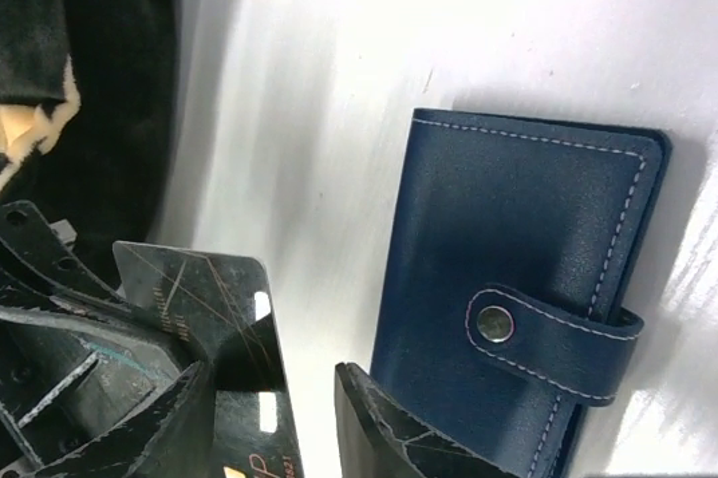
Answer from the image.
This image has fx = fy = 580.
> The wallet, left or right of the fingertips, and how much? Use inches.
right: 2.4 inches
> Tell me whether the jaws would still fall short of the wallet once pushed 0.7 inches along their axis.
nope
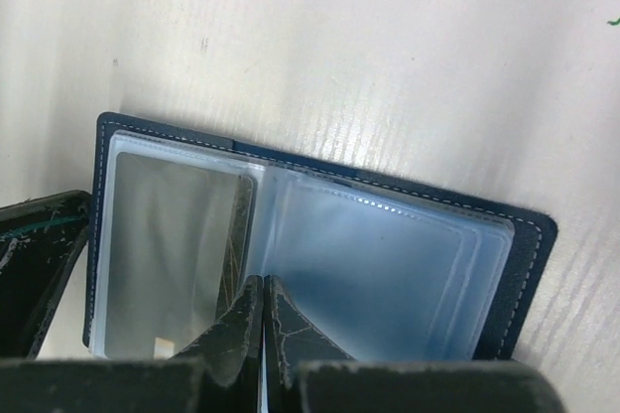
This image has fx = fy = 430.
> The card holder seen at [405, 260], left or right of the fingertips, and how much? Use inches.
right: 1.7 inches
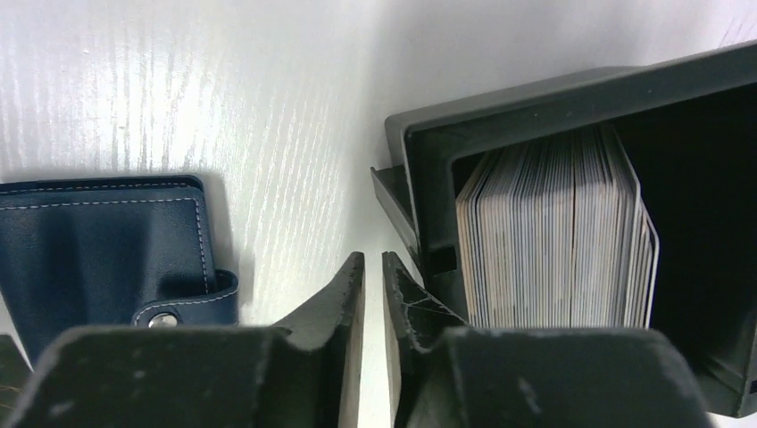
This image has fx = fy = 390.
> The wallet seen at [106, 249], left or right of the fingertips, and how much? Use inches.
left: 3.9 inches
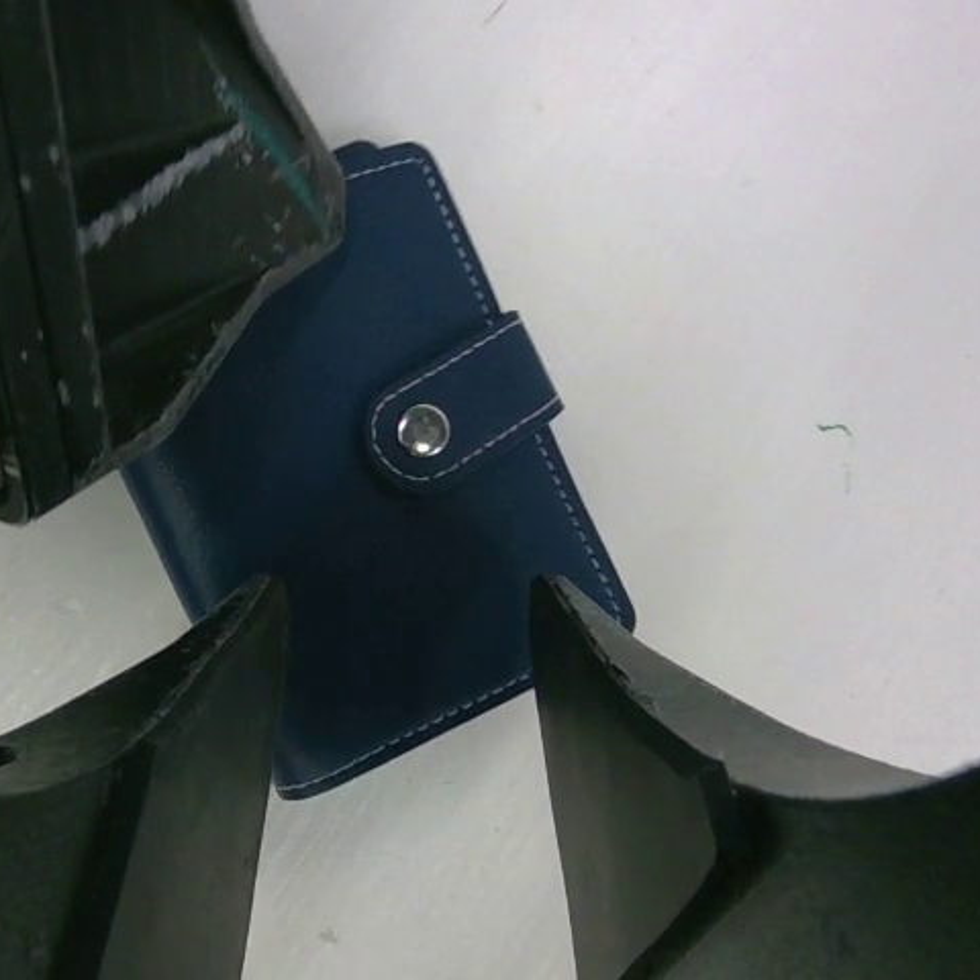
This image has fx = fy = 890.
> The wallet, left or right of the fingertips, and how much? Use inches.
left: 0.3 inches
